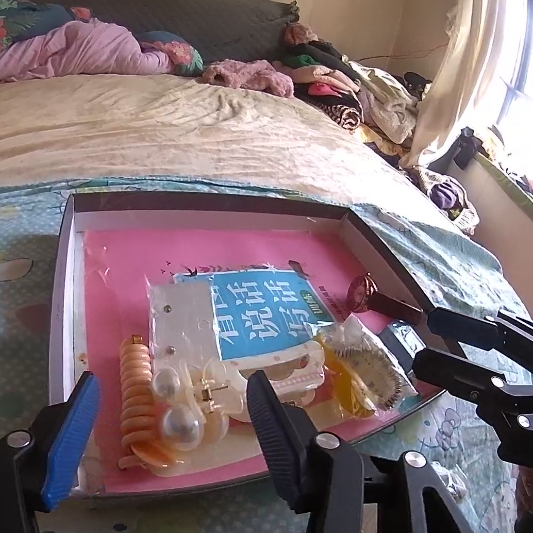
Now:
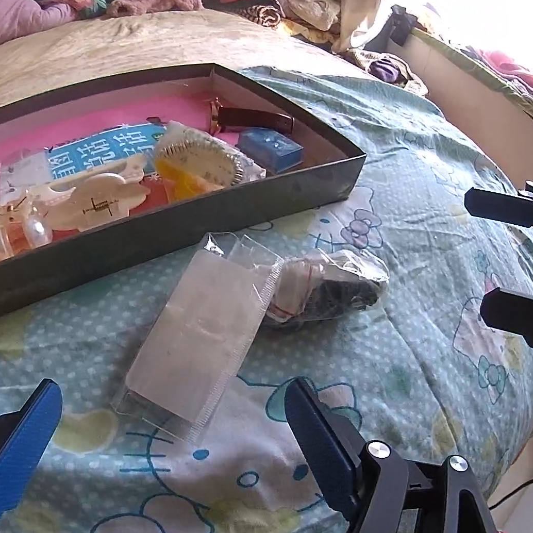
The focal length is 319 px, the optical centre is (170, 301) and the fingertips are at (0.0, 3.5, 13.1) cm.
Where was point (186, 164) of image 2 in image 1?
[357, 368]
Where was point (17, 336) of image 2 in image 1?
[192, 531]
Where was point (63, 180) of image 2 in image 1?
[248, 359]
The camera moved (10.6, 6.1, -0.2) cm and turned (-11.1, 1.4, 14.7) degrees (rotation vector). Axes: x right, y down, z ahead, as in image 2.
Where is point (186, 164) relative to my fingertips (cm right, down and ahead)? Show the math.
Match in image 1: (357, 368)
Lens distortion: too large to triangulate
Depth: about 17.8 cm
Right of the camera: about 1.0 cm
Down from the camera: about -8.2 cm
From the fingertips = (right, down, depth) - fingertips = (1.0, -8.2, 17.8) - (0.0, 3.5, 13.1) = (1.0, -11.7, 4.7) cm
Between the fingers? no
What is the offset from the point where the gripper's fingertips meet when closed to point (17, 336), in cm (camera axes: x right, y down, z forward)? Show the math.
Match in image 1: (192, 531)
Lens distortion: too large to triangulate
Depth: about 14.2 cm
Right of the camera: about -7.5 cm
Down from the camera: about 1.7 cm
From the fingertips = (right, down, depth) - fingertips = (-7.5, 1.7, 14.2) - (0.0, 3.5, 13.1) = (-7.5, -1.8, 1.1) cm
Between the fingers? no
